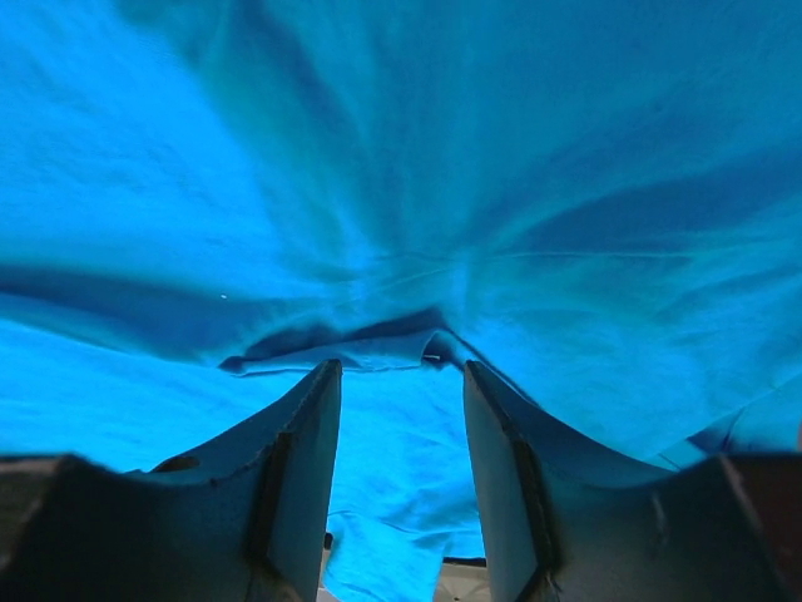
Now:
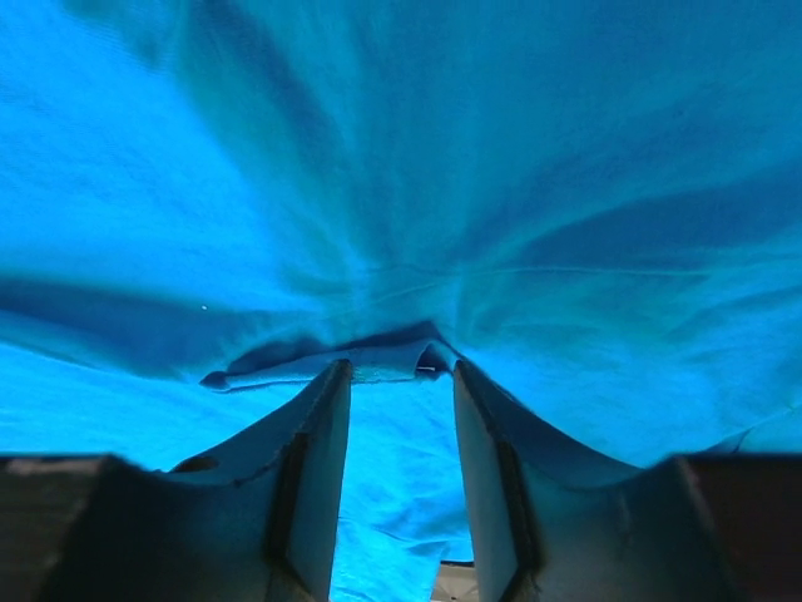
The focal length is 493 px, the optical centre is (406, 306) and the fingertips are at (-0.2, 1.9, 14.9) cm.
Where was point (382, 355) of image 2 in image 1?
[389, 344]
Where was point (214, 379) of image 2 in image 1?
[232, 363]
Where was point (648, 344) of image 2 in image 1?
[638, 326]
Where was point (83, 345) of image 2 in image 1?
[110, 330]
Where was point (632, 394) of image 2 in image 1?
[626, 379]
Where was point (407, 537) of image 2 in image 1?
[412, 529]
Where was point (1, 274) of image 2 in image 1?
[33, 263]
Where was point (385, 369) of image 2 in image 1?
[393, 357]
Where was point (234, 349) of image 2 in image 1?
[251, 335]
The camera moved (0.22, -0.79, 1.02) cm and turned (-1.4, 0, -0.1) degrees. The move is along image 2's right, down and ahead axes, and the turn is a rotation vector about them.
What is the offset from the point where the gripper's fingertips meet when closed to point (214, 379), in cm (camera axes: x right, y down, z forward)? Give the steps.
Same point in image 1: (232, 363)
Lens distortion: small
Without the rotation = (232, 363) rotated by (1.4, 0, 0.1) degrees = (232, 351)
Shift in y = 351 - 379 = -28 px
Pixels from centre = 351 - 306 = 45 px
Depth = (focal length * move down - pixels from centre * move ahead) / shift = (493 * (-0.79) - 45 * 1.02) / (-28) = (-389.47 - 45.9) / (-28) = -435.37 / (-28) = 15.5 cm
Right of the camera = (x - centre x) * depth / focal length = (214 - 406) * 15.5 / 493 = -6.0 cm
Down from the camera = (y - centre y) * depth / focal length = (379 - 306) * 15.5 / 493 = 2.3 cm
Offset = (right, down, depth) - fingertips = (-6.0, 2.3, 15.5) - (-0.2, 1.9, 14.9) = (-5.8, 0.4, 0.6) cm
Between the fingers? no
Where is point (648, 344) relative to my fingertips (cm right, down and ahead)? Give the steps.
Same point in image 1: (638, 326)
Lens distortion: small
Without the rotation = (638, 326) rotated by (1.4, 0, 0.1) degrees = (638, 314)
Shift in y = 314 - 344 = -30 px
Pixels from centre = 314 - 306 = 8 px
Depth = (focal length * move down - pixels from centre * move ahead) / shift = (493 * (-0.79) - 8 * 1.02) / (-30) = (-389.47 - 8.16) / (-30) = -397.63 / (-30) = 13.3 cm
Right of the camera = (x - centre x) * depth / focal length = (648 - 406) * 13.3 / 493 = 6.5 cm
Down from the camera = (y - centre y) * depth / focal length = (344 - 306) * 13.3 / 493 = 1.0 cm
Offset = (right, down, depth) - fingertips = (6.5, 1.0, 13.3) - (-0.2, 1.9, 14.9) = (6.7, -0.9, -1.6) cm
Between the fingers? no
